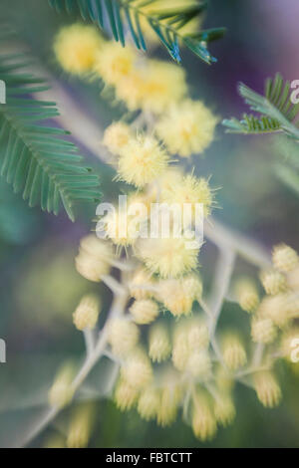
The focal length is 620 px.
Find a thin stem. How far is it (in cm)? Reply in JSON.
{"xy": [86, 365], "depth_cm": 8.6}
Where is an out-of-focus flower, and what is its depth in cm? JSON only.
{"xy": [187, 127], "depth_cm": 8.3}
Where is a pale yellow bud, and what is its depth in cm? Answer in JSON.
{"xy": [203, 418], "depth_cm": 8.5}
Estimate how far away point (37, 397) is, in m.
0.086
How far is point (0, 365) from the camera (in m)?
0.086
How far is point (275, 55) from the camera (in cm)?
8.3
